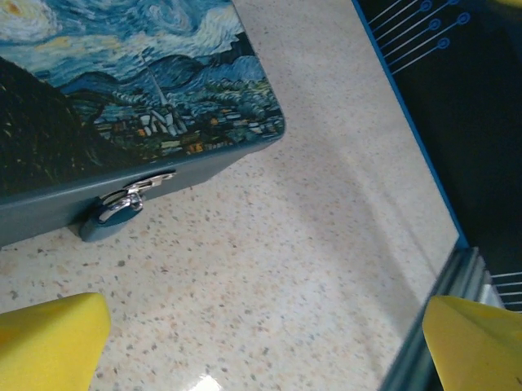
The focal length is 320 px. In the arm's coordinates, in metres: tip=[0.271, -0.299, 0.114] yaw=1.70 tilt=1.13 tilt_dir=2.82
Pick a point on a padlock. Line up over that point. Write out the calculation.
Padlock: pixel (104, 221)
Spot straight below the gripper: (130, 329)
Offset right in the picture ≈ -0.032 m
Offset up in the picture ≈ 0.041 m
Picture right, in the arm's axes = (cos(yaw), sin(yaw)) = (cos(1.70), sin(1.70)) = (-0.129, 0.992)
Picture up, in the arm's axes = (-sin(yaw), cos(yaw)) = (-0.992, -0.129)
Move = offset right × picture right + offset up × picture up = -0.032 × (-0.129, 0.992) + 0.041 × (-0.992, -0.129) = (-0.037, -0.037) m
Goal = tip + move = (0.271, -0.299) + (-0.037, -0.037) = (0.234, -0.336) m
Length of the move = √((-0.037)² + (-0.037)²) = 0.052 m
Already lined up (within 0.02 m)? 0.052 ≥ 0.02, so no
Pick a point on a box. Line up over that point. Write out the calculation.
Box: pixel (122, 90)
Spot straight below the gripper: (130, 329)
Offset right in the picture ≈ -0.049 m
Offset up in the picture ≈ 0.074 m
Picture right, in the arm's axes = (cos(yaw), sin(yaw)) = (cos(1.70), sin(1.70)) = (-0.129, 0.992)
Picture up, in the arm's axes = (-sin(yaw), cos(yaw)) = (-0.992, -0.129)
Move = offset right × picture right + offset up × picture up = -0.049 × (-0.129, 0.992) + 0.074 × (-0.992, -0.129) = (-0.067, -0.058) m
Goal = tip + move = (0.271, -0.299) + (-0.067, -0.058) = (0.204, -0.357) m
Length of the move = √((-0.067)² + (-0.058)²) = 0.089 m
Already lined up (within 0.02 m)? 0.089 ≥ 0.02, so no
